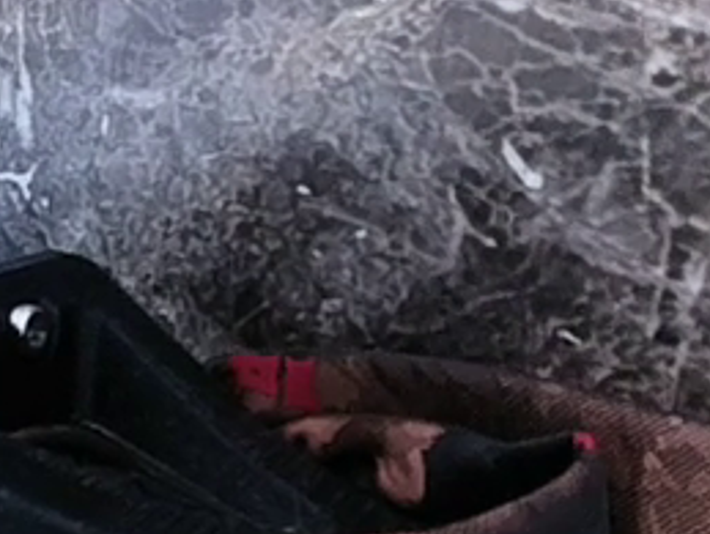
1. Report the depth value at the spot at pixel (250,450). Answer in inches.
Approximately 4.2 inches.
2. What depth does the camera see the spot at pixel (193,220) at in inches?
Approximately 5.7 inches.
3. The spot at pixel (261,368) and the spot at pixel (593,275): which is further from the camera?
The spot at pixel (261,368).
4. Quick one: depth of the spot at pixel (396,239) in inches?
Approximately 4.6 inches.
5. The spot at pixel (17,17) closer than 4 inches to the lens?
No.
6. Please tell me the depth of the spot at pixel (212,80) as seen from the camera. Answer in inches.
Approximately 5.4 inches.
